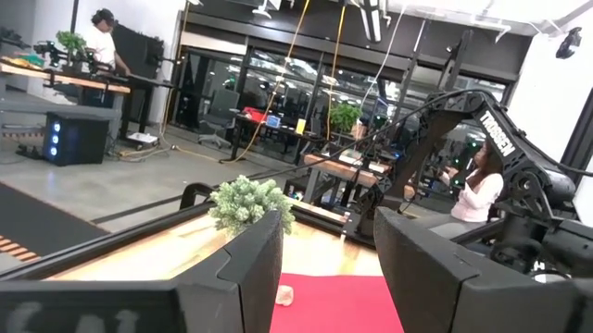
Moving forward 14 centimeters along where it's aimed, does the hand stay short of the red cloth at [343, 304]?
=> yes
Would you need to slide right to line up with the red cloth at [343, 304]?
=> yes
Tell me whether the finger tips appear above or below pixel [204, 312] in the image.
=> above
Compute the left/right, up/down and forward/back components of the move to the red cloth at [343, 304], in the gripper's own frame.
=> right: 5.9 centimeters / down: 31.3 centimeters / forward: 28.1 centimeters
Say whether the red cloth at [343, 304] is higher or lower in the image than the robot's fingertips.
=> lower
